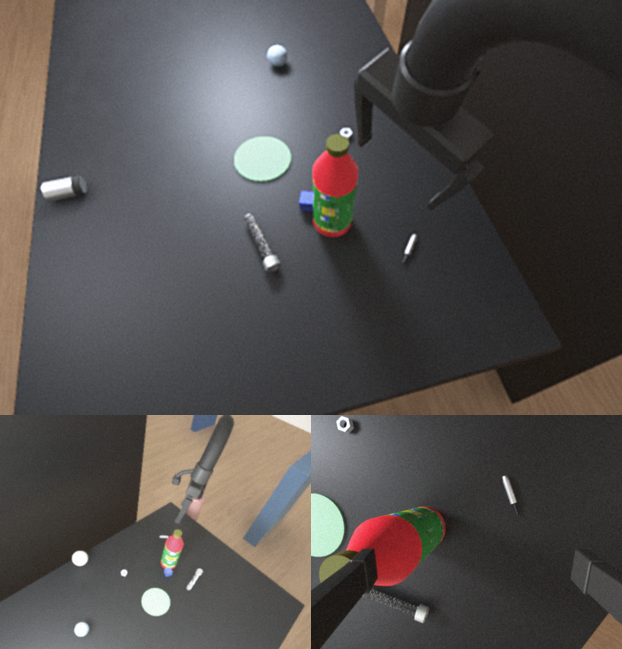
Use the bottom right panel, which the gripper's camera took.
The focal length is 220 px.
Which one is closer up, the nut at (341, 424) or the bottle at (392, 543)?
bottle
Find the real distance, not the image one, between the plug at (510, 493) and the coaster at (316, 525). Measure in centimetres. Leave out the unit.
31.0
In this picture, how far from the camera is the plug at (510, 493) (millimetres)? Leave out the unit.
307
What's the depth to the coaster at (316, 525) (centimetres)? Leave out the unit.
35.3
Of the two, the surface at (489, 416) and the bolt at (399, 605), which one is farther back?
bolt at (399, 605)
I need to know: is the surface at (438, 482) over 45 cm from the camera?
No
